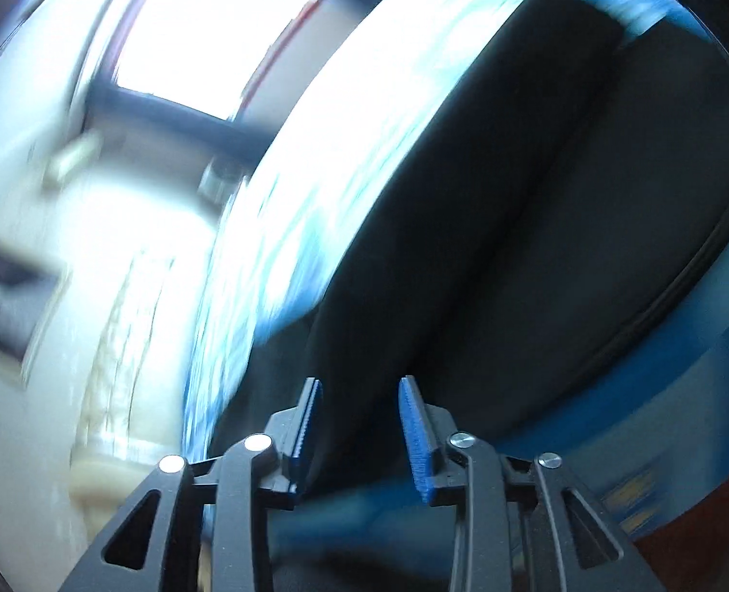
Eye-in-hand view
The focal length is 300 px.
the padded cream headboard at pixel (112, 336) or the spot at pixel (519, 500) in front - The spot at pixel (519, 500).
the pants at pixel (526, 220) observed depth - 0.15 meters.
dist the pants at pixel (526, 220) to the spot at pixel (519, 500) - 0.15 meters.
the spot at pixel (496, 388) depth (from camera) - 0.14 meters.
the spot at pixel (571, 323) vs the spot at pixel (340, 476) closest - The spot at pixel (571, 323).
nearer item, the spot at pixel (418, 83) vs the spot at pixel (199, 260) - The spot at pixel (418, 83).
